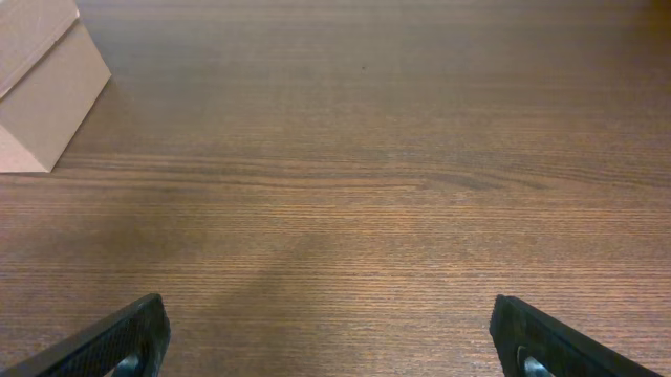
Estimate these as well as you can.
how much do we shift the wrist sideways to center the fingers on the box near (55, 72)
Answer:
Left: 22.6 centimetres
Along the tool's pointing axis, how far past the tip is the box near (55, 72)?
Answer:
21.3 centimetres
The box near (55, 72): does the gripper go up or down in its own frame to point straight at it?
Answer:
Up
